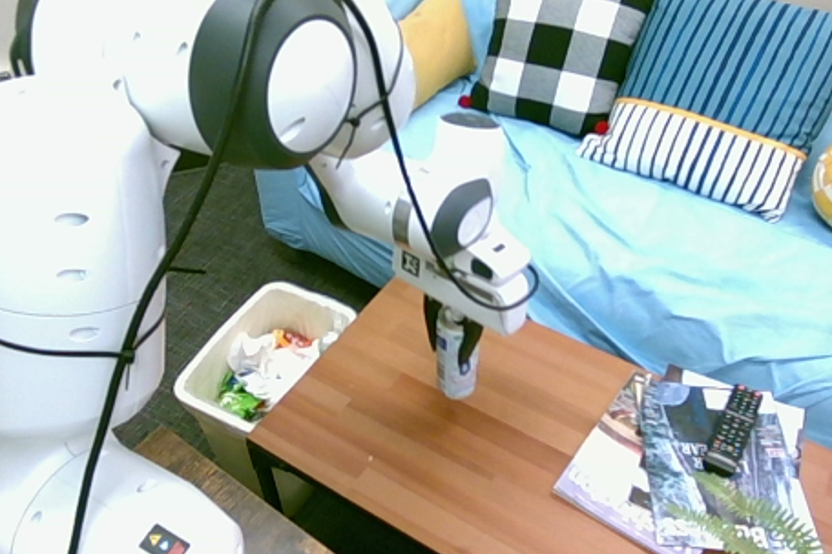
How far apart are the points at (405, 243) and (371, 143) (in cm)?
21.7
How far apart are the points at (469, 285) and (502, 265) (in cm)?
7.1
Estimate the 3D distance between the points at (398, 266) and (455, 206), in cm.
25.6
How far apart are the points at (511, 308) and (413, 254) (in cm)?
16.3
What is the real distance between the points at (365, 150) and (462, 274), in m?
0.347
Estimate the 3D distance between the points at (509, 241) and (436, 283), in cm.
11.8
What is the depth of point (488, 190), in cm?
77.3
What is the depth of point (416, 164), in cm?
77.2
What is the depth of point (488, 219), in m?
0.796
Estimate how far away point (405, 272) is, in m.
0.978
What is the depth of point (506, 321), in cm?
87.5
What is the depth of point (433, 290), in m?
0.953
